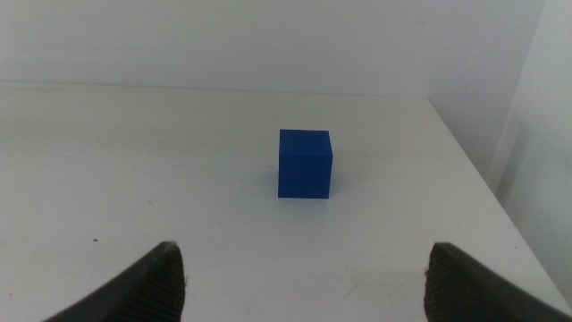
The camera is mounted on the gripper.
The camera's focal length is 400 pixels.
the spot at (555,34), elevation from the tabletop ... 5 inches
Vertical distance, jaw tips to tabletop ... 6 inches
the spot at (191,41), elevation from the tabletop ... 3 inches
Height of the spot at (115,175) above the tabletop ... 0 inches
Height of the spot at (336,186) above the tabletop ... 0 inches
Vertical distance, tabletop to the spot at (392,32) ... 4 inches
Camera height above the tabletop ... 9 inches
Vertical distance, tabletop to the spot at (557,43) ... 4 inches
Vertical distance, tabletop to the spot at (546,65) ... 3 inches
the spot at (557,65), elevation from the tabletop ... 3 inches
